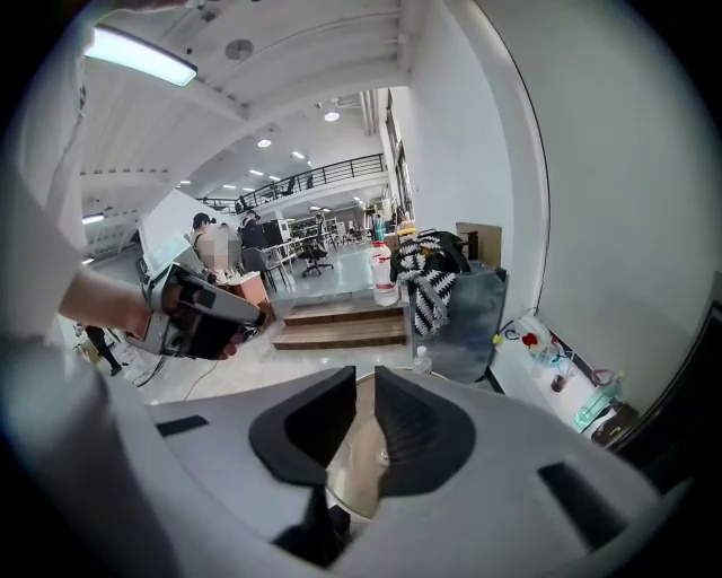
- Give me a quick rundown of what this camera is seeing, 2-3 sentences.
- Fisheye view past a pair of gripper jaws into a bright indoor workspace with white walls, a few steps and a railed upper level. A hand on the left holds or wears a boxy device, and people stand near desks and chairs further back. On the right there's a patterned cloth draped near a cardboard box, plus a white surface with assorted small items.
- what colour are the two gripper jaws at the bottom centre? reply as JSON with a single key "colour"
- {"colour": "black"}
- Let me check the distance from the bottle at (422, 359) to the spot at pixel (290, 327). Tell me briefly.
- ~1.83 m
